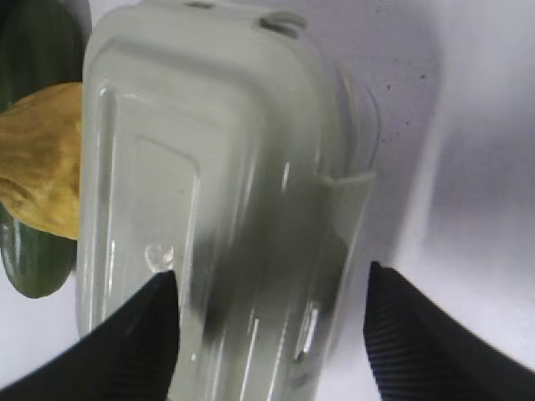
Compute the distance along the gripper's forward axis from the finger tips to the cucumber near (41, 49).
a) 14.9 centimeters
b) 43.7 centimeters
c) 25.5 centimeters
a)

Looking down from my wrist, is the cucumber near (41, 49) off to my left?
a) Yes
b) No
a)

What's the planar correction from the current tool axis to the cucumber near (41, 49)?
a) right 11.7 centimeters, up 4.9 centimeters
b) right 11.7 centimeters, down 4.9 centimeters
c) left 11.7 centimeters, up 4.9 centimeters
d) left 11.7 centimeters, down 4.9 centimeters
c)

